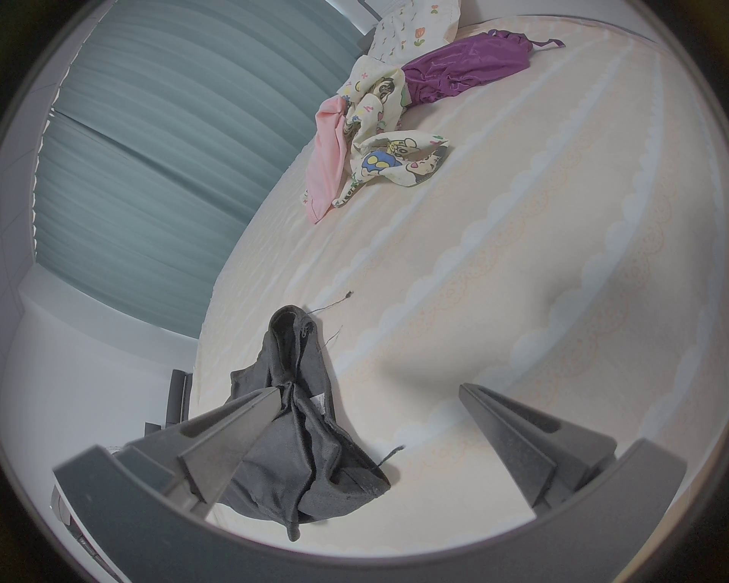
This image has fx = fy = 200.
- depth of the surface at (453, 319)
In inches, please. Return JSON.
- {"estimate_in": 4.6}
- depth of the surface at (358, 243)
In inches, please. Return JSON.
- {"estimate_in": 8.3}
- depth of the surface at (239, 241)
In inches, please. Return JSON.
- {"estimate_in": 44.1}
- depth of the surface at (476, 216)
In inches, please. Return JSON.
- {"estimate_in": 5.1}
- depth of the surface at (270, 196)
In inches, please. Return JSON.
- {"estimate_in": 35.2}
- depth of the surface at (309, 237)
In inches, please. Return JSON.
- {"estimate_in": 12.0}
